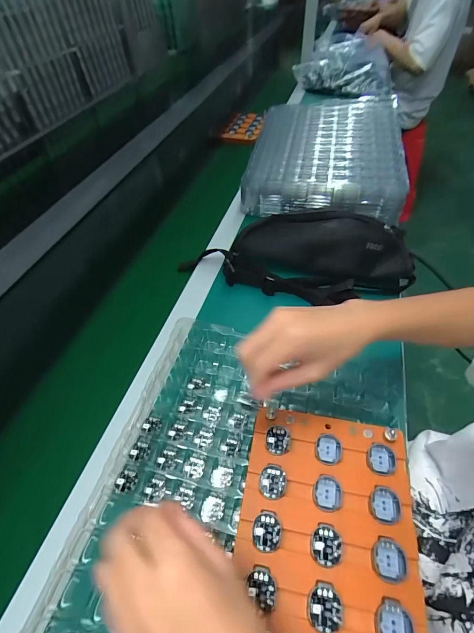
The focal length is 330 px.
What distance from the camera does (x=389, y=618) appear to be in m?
0.243

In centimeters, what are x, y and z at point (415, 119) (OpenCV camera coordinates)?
(90.3, -99.8, 165.4)

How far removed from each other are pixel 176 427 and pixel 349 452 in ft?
0.626

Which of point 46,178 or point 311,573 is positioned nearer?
point 311,573

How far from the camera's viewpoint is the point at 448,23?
1.252 metres

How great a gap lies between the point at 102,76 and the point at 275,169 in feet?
3.323

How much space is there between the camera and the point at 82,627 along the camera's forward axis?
10.84 inches

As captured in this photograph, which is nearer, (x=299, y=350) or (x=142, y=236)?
(x=299, y=350)

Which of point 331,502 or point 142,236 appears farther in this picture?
point 142,236

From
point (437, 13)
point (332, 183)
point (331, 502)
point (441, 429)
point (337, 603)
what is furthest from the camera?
point (437, 13)

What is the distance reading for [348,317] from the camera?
28.7cm

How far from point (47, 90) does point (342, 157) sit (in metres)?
0.947

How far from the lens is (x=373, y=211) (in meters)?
0.596

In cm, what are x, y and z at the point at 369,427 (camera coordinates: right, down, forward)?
(13.8, 11.5, 33.8)

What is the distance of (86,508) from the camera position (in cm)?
31.0

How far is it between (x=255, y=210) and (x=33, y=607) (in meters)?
0.628

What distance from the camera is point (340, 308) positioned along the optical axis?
30.5cm

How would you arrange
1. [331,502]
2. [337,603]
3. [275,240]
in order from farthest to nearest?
[275,240] > [331,502] > [337,603]

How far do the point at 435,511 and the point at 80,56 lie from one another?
4.985 ft

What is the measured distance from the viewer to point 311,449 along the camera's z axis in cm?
32.8

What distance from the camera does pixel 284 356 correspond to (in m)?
0.268

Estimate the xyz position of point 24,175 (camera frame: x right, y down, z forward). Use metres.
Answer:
(-0.652, -0.432, 1.001)

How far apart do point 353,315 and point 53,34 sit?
129.2 centimetres
